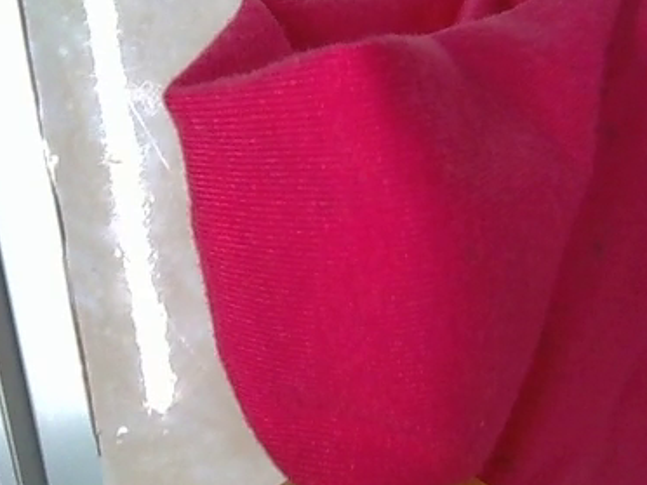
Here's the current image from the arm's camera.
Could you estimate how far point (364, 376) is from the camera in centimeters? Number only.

6.5

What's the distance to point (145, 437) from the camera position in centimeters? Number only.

19.3

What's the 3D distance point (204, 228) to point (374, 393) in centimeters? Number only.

2.3

